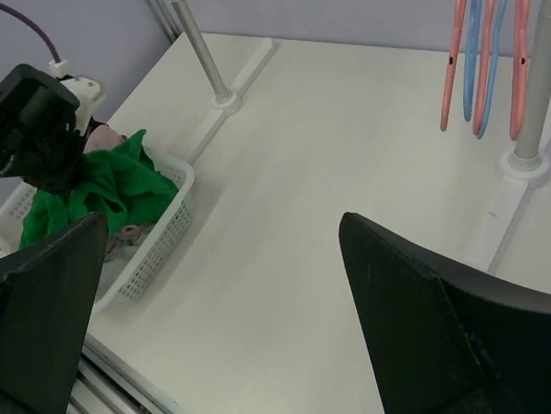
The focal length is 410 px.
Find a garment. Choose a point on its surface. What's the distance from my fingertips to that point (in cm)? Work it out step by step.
Where the fingertips would meet: pixel (222, 220), depth ≈ 14.9 cm
Garment: pixel (122, 186), depth ≈ 60.2 cm
Ahead = object depth − fingertip depth = 60.2 − 14.9 = 45.3 cm
Right of the fingertips ≈ -15.3 cm
Down from the fingertips ≈ 0.8 cm
Straight-line distance = √(ahead² + right² + down²) = √(45.3² + (-15.3)² + 0.8²) = 47.8 cm
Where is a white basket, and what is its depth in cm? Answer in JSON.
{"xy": [5, 227], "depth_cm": 73.6}
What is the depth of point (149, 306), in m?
0.64
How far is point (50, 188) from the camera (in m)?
0.53
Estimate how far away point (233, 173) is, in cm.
73.6
